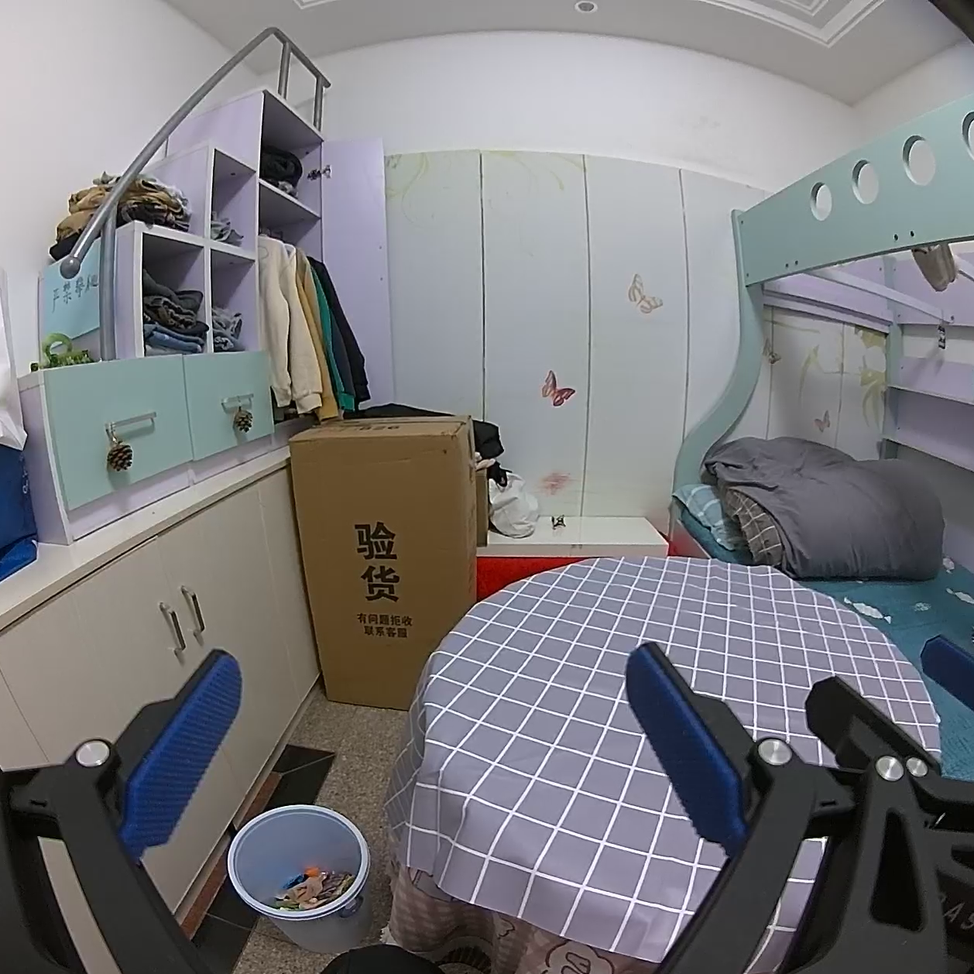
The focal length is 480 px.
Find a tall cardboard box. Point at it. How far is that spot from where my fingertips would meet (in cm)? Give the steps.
Where the fingertips would meet: pixel (429, 641), depth ≈ 13.1 cm
Tall cardboard box: pixel (382, 491), depth ≈ 115.8 cm
Forward = object depth - fingertip depth = 115.8 - 13.1 = 102.7 cm
Right of the fingertips ≈ -11.8 cm
Down from the fingertips ≈ -9.9 cm
Straight-line distance = sqrt(forward^2 + right^2 + down^2) = sqrt(102.7^2 + (-11.8)^2 + (-9.9)^2) = 103.8 cm
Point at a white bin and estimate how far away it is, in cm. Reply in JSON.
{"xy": [279, 844], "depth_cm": 71.7}
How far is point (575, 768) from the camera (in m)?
0.311
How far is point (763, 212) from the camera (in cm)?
109.3
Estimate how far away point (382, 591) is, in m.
1.248
